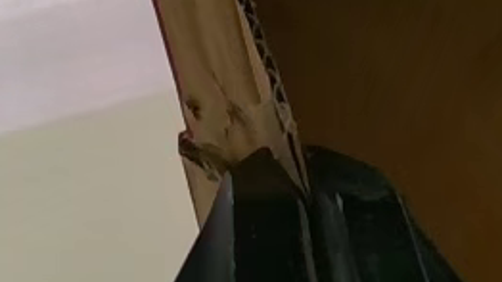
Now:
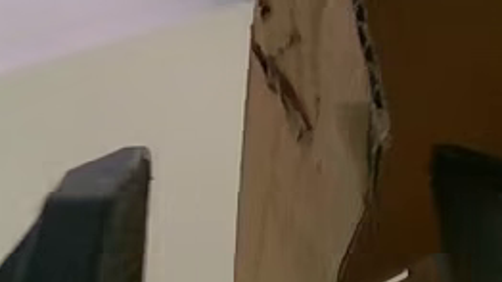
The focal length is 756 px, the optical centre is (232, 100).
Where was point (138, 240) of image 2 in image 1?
on the gripper
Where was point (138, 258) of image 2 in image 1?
on the gripper
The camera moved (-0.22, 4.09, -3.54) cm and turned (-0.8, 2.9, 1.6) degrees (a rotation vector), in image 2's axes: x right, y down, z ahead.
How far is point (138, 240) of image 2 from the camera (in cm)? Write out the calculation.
Match in image 1: it moves with the camera, so can't triangulate
Estimated depth ≈ 8.5 cm
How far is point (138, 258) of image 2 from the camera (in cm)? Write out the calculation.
Match in image 1: it moves with the camera, so can't triangulate
Estimated depth ≈ 8.5 cm
